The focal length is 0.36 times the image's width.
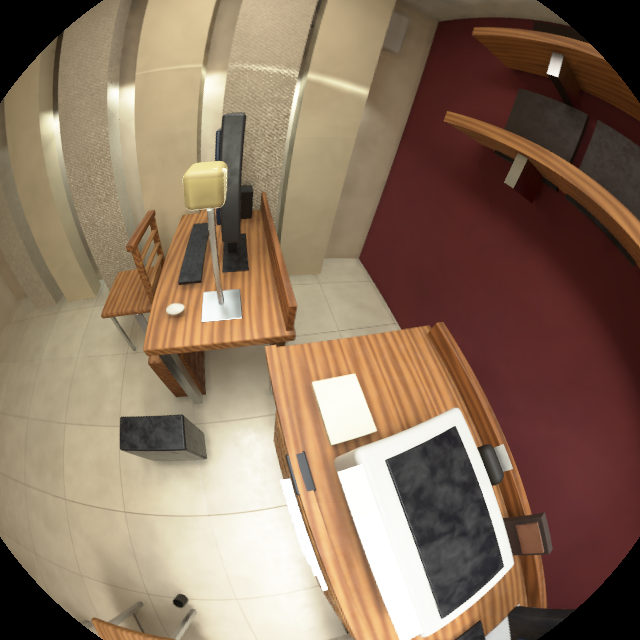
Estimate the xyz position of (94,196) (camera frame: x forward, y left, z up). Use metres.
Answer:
(0.953, 1.656, 0.907)

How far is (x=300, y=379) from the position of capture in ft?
2.544

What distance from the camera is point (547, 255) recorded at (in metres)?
0.773

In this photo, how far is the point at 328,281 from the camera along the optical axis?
2.368 meters

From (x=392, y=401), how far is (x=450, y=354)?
1.171ft

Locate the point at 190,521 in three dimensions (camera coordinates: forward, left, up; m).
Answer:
(0.839, 0.752, -1.170)

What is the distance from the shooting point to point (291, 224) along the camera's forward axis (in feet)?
5.898

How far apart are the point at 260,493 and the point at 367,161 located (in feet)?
8.894

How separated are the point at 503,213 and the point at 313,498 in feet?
5.436

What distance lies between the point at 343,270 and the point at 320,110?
1.685 m

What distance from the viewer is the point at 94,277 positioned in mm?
1532

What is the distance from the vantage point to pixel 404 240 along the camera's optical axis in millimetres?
1928

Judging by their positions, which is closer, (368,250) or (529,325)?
(529,325)

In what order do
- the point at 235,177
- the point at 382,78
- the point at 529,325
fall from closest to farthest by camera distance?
the point at 235,177, the point at 529,325, the point at 382,78

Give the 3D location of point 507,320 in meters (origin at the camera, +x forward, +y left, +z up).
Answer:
(1.083, -1.126, -0.003)

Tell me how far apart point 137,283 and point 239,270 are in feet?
2.838

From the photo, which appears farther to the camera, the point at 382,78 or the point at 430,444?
the point at 382,78

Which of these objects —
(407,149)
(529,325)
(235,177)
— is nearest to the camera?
(235,177)

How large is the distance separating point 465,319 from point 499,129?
3.989 feet

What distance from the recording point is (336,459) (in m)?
0.583

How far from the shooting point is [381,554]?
297 millimetres

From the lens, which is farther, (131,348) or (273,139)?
(131,348)

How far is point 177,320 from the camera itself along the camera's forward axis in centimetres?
86.0
